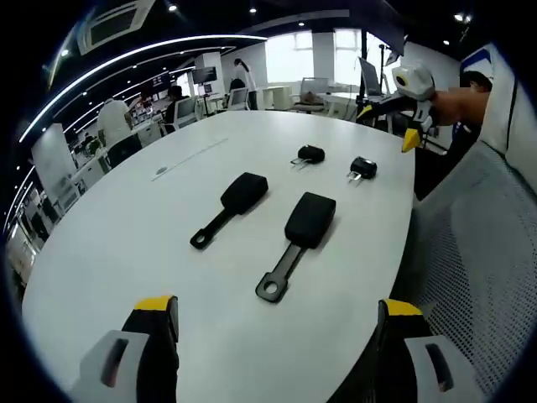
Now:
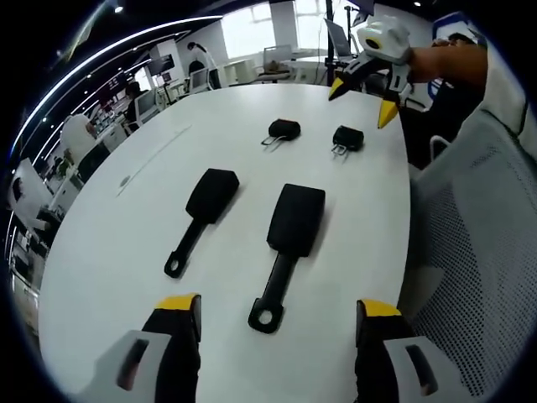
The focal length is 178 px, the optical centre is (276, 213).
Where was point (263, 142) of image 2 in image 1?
[292, 161]
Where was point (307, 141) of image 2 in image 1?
[329, 166]
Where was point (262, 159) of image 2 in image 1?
[289, 174]
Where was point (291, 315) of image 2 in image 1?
[293, 290]
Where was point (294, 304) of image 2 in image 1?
[298, 282]
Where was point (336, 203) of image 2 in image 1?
[344, 215]
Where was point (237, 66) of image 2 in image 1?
[275, 92]
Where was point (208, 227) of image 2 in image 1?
[236, 216]
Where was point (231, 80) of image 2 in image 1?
[267, 104]
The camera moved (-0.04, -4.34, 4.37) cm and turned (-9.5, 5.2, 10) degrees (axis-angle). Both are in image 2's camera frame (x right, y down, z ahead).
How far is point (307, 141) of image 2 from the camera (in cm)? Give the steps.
In image 1: (329, 166)
Lens distortion: too large to triangulate
Estimated depth: about 30.2 cm
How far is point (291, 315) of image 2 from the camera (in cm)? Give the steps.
In image 1: (293, 290)
Lens distortion: too large to triangulate
Estimated depth: about 14.6 cm
